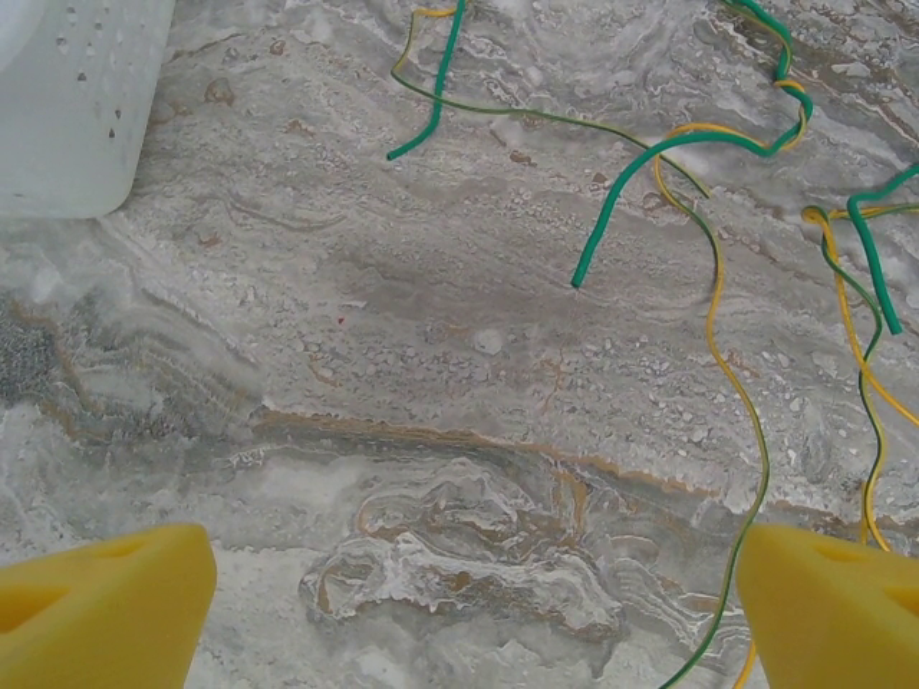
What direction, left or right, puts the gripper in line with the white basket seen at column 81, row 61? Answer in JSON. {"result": "left"}
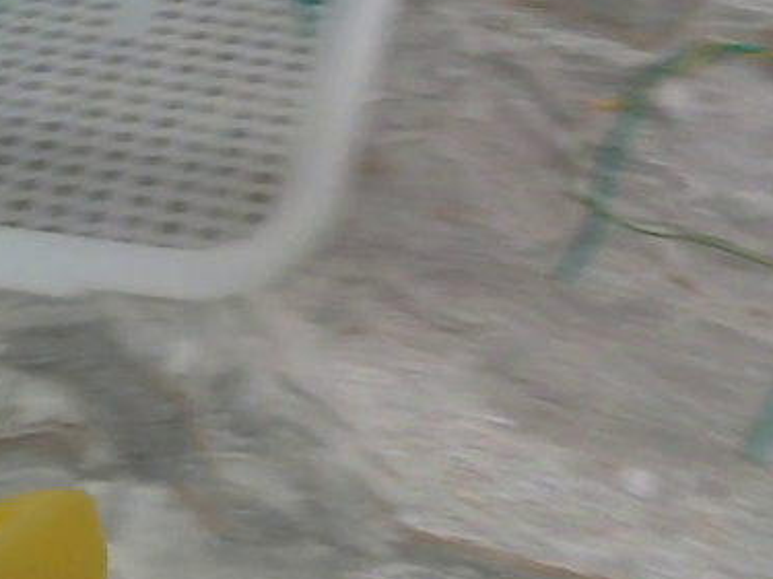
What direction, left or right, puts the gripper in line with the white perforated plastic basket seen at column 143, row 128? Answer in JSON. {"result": "left"}
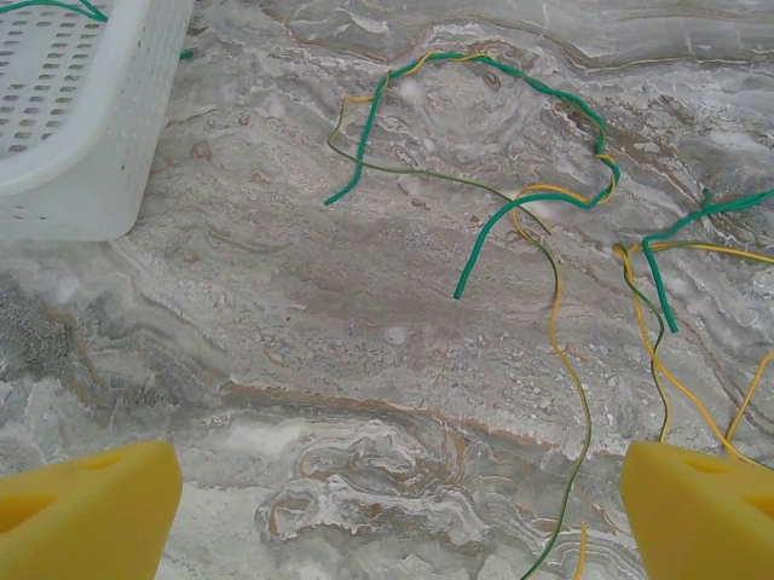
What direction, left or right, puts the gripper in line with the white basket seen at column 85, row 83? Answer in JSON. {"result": "left"}
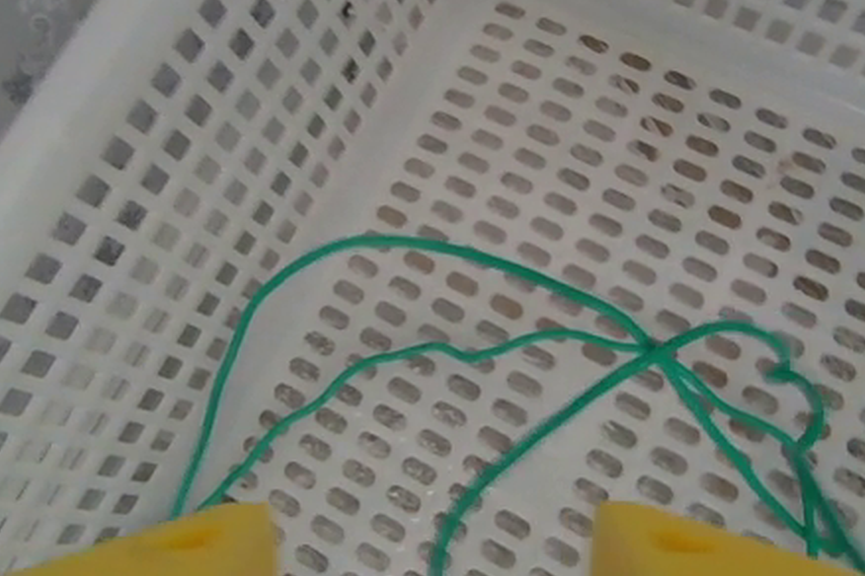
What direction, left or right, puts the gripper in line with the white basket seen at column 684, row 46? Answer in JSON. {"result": "right"}
